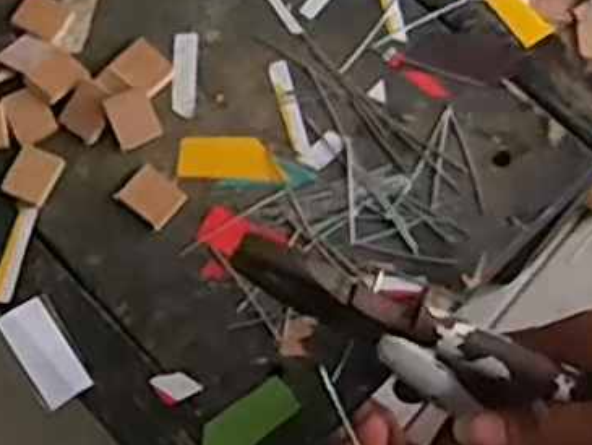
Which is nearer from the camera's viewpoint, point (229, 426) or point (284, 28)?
point (229, 426)

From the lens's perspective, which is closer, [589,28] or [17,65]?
[17,65]

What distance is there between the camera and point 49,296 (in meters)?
0.438

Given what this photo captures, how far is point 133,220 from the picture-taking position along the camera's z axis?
45.0 centimetres

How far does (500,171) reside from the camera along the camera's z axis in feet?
1.514

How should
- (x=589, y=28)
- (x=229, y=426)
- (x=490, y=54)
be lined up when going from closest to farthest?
(x=229, y=426), (x=490, y=54), (x=589, y=28)

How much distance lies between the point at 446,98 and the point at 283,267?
134 mm

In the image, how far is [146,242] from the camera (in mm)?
448

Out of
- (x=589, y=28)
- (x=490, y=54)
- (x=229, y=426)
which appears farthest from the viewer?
(x=589, y=28)

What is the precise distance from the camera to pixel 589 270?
2.224 feet

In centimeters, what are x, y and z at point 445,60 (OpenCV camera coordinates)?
(6.9, -7.5, 47.8)

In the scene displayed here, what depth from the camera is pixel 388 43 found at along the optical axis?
482 mm

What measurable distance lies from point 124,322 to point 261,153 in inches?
3.81

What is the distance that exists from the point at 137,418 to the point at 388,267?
12.4cm

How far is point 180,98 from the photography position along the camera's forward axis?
470 mm

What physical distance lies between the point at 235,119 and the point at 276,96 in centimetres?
2.2

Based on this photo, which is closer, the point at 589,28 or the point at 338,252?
the point at 338,252

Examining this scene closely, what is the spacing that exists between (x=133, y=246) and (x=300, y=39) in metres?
0.126

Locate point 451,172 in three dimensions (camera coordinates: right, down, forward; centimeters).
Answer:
(6.9, -2.2, 46.1)

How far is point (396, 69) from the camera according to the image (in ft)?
1.568

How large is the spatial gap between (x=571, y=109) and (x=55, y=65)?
9.30 inches

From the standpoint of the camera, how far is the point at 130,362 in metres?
0.431

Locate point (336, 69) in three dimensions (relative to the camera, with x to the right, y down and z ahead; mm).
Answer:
(19, -71, 477)
